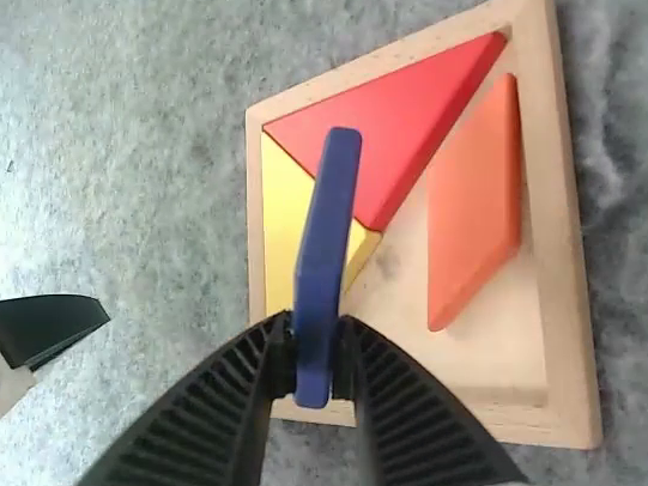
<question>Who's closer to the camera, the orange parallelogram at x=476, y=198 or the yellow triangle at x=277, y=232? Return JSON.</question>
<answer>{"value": "orange parallelogram"}</answer>
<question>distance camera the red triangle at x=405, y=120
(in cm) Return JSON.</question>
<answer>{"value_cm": 16.7}</answer>
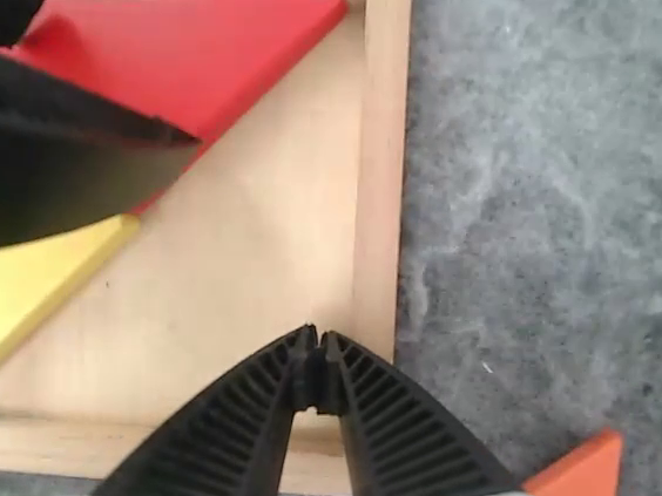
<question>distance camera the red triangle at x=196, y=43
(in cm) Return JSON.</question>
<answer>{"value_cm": 12.0}</answer>
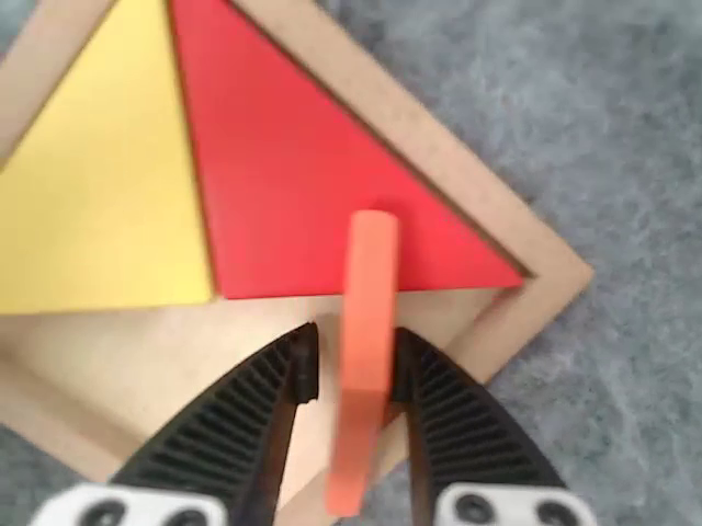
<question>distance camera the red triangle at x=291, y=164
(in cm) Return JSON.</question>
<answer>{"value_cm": 10.0}</answer>
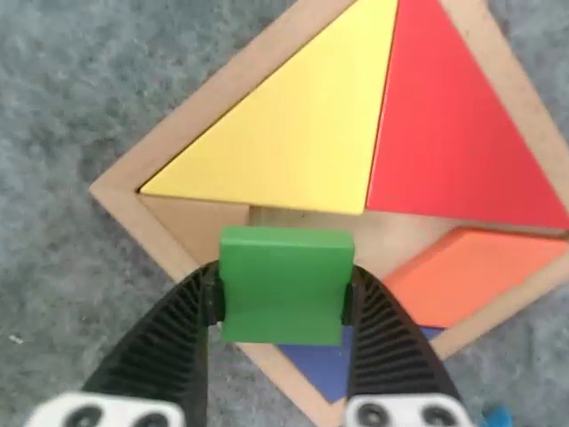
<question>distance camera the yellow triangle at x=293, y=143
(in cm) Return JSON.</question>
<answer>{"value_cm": 11.9}</answer>
